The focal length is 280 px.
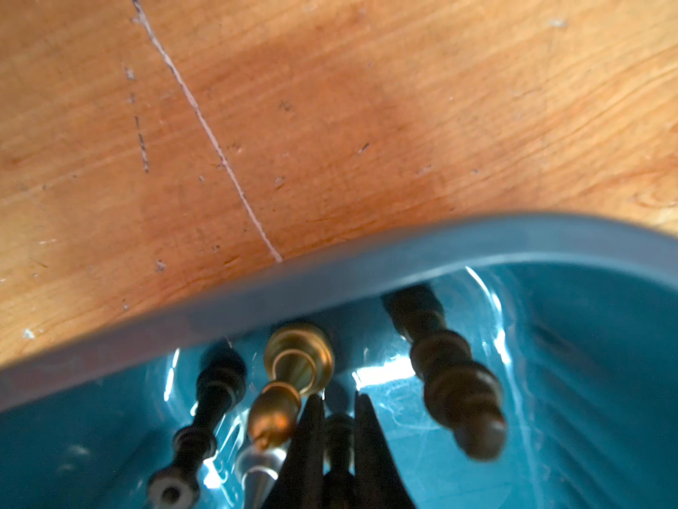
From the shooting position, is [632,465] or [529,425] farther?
[529,425]

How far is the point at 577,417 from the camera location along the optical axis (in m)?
0.091

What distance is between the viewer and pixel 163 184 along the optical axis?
9.8cm

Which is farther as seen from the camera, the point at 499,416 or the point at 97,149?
the point at 97,149

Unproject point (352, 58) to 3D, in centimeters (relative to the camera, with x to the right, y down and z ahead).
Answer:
(0.4, -5.7, 8.7)

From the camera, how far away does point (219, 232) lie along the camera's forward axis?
0.334 ft

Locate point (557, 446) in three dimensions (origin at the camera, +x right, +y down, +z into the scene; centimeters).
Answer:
(7.9, 6.5, 10.6)

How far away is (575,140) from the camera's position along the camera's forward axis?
0.091 m

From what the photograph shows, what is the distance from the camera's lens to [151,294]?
10.9 centimetres

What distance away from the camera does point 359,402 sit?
8.9 cm

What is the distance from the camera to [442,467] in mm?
119

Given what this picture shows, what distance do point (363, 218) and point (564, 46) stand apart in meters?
0.077

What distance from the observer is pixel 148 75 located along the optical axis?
0.090 meters

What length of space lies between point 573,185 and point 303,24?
0.099 m

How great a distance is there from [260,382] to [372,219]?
7.3 cm

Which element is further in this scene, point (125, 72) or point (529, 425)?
point (529, 425)

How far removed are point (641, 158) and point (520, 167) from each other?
38 mm

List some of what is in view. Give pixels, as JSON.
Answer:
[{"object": "box", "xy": [407, 260]}]
